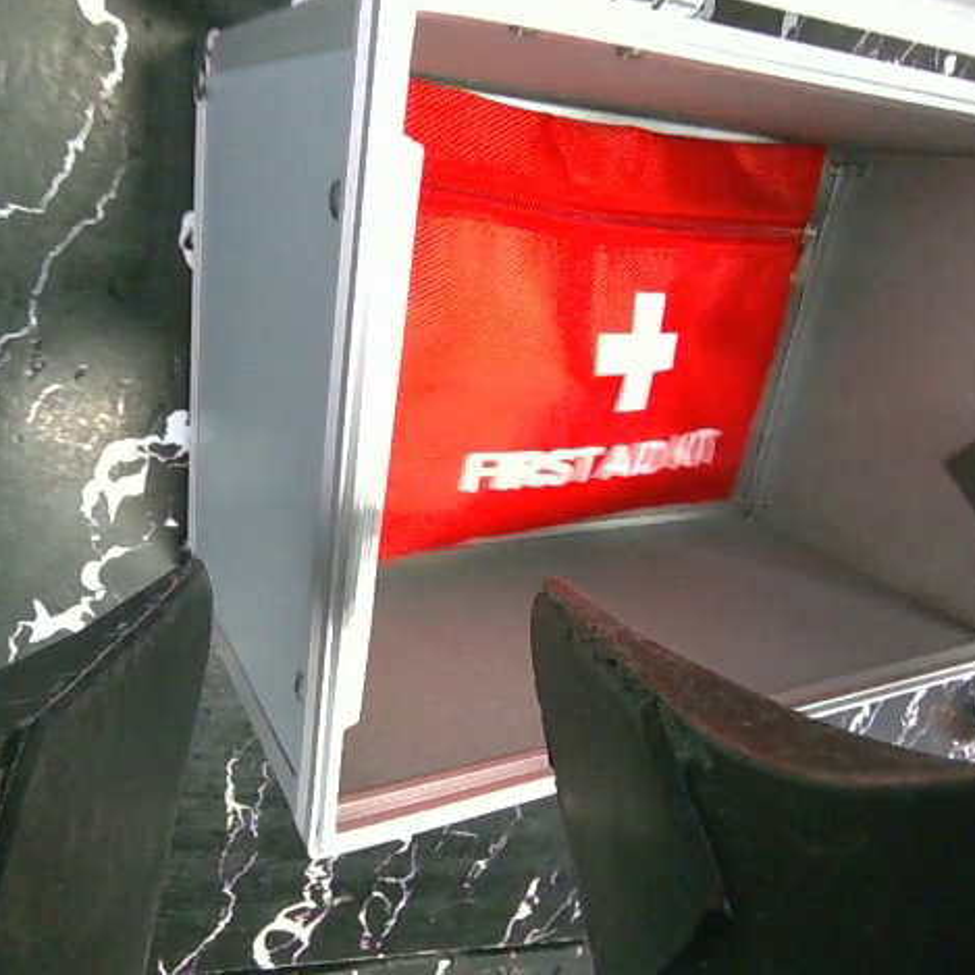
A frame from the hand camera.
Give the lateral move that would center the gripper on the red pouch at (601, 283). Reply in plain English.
Centering the tool tip on the red pouch at (601, 283) calls for a sideways translation of 6.7 centimeters right.
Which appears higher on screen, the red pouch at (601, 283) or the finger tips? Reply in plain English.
The red pouch at (601, 283) is higher in the picture.
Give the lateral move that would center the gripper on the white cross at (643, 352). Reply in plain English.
Centering the tool tip on the white cross at (643, 352) calls for a sideways translation of 8.4 centimeters right.
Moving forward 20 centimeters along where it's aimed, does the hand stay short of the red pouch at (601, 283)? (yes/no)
no
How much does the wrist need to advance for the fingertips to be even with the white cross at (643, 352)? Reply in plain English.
The approach depth from the fingertips to the white cross at (643, 352) is about 11.3 centimeters.
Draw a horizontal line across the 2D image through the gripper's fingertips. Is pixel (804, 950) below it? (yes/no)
Yes.
